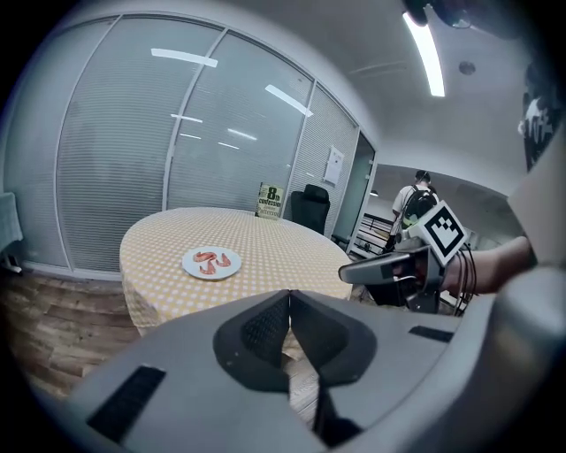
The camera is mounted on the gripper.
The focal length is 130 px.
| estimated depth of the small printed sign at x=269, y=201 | 0.944 m |
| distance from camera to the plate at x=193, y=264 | 0.283 m |
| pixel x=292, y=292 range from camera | 0.107 m |
